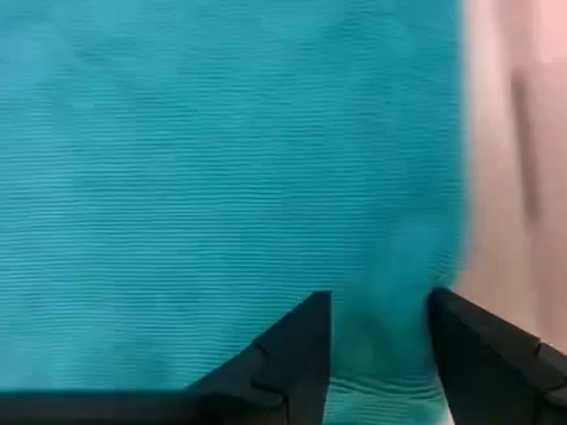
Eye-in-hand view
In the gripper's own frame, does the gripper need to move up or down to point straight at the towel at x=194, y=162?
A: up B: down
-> A
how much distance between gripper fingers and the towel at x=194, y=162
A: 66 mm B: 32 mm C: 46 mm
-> A
